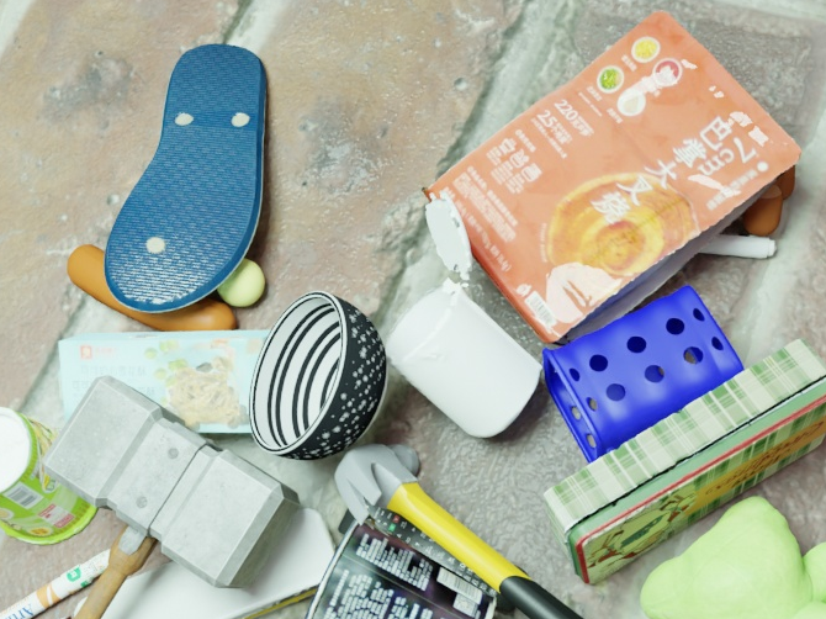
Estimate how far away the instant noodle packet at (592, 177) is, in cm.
83.4
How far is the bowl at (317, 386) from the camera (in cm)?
81.1
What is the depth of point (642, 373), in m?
0.770
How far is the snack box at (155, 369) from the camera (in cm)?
89.5
